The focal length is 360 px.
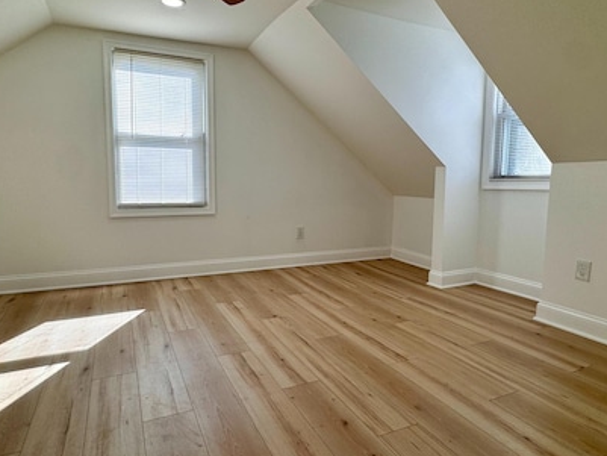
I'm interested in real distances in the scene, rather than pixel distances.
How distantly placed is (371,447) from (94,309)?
7.25 ft

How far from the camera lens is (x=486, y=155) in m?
3.32

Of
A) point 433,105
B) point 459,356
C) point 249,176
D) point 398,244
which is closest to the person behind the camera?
point 459,356

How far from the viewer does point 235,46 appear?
3.53 m

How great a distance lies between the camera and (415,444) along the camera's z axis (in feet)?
4.40

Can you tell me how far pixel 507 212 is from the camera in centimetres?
317

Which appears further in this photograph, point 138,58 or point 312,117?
point 312,117

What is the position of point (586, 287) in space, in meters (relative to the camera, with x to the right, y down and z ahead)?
(1.74, 0.36, 2.30)

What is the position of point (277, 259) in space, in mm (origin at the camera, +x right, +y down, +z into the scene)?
(-294, 342, 3961)

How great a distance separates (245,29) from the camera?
123 inches

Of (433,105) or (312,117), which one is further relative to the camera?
(312,117)

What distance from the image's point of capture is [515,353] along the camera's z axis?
6.74 feet

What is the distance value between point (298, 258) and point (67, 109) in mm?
2563

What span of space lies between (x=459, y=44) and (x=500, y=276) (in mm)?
2078

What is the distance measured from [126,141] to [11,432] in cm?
248

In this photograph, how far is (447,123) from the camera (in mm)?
3176

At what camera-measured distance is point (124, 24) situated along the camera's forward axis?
2.96m

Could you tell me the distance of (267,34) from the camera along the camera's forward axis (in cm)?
319

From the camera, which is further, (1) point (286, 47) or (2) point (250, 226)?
(2) point (250, 226)

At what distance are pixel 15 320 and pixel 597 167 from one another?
3.83 metres

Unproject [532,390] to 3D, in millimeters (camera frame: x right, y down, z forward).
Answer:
(1034, 736, 1697)

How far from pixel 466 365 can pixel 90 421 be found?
1.75 m

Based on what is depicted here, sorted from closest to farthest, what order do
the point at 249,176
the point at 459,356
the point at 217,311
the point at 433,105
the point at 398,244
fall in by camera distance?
the point at 459,356
the point at 217,311
the point at 433,105
the point at 249,176
the point at 398,244
